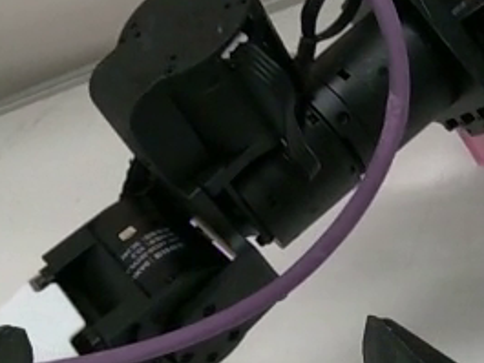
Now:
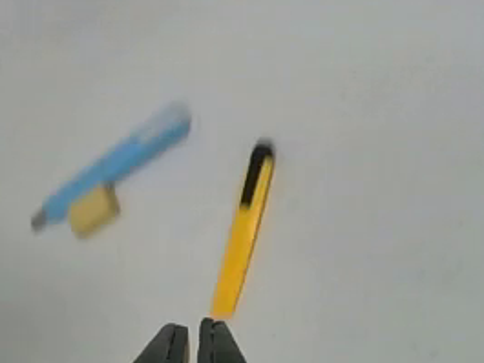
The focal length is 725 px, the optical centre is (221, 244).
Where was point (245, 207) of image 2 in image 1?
out of view
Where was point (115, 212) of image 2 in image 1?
out of view
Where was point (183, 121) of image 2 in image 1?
hidden
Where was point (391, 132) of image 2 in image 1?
[312, 346]
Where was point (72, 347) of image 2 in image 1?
out of view
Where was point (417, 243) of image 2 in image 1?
out of view
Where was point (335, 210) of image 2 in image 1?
out of view
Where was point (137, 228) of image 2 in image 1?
out of view
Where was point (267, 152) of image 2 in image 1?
out of view
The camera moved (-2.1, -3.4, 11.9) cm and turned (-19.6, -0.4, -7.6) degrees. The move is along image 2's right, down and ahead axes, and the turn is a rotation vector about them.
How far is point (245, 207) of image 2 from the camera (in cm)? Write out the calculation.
Same point in image 1: out of view, so can't triangulate
Estimated depth ≈ 40.6 cm
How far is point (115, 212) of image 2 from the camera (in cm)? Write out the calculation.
Same point in image 1: out of view, so can't triangulate
Estimated depth ≈ 46.3 cm
